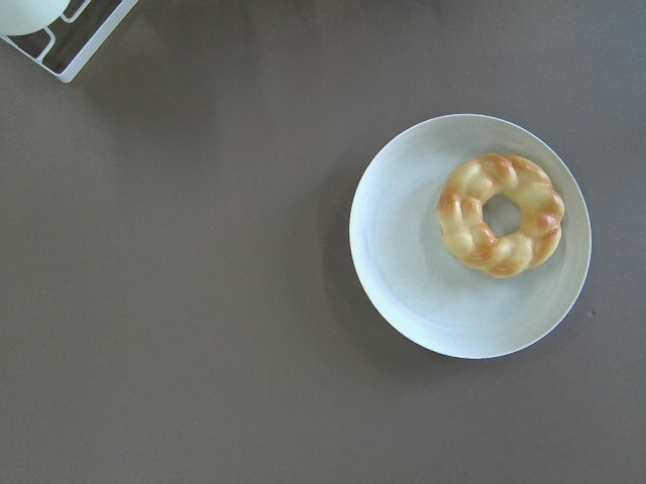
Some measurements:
How far is the point at (431, 314) from where the picture was taken? Answer in a sentence. The range from the camera to the point at (431, 314) is 37.9 cm.
Find the distance between the donut located at (502, 214) and the camera. Answer in a sentence. The distance between the lens and the donut located at (502, 214) is 39.4 cm.
So how far away from us is the round white plate located at (424, 273) in this picture? Answer in a sentence. The distance from the camera to the round white plate located at (424, 273) is 38.5 cm.
What is the distance between the point at (431, 314) and the donut located at (502, 214), measured point to point? Answer in a sentence. The Euclidean distance from the point at (431, 314) to the donut located at (502, 214) measures 10.4 cm.
